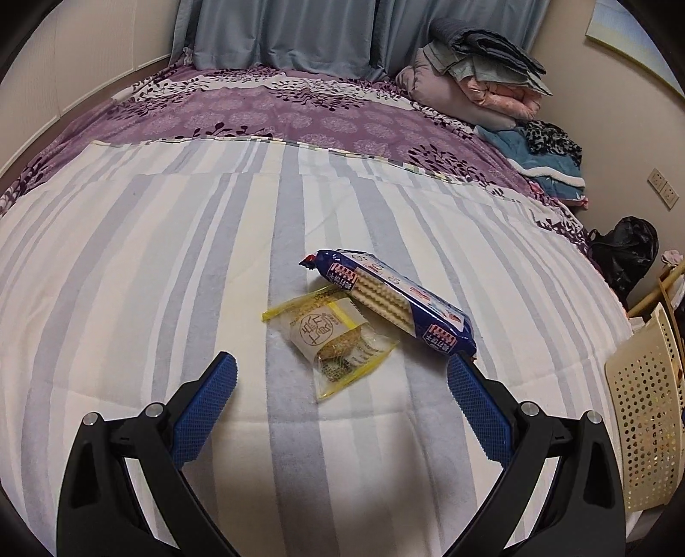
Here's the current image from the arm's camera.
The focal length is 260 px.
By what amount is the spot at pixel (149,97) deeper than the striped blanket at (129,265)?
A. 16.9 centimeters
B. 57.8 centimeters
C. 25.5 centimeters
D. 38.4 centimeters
D
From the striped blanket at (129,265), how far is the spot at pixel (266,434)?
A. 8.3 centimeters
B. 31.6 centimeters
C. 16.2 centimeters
C
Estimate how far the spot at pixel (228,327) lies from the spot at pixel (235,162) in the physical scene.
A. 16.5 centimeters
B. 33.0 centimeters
B
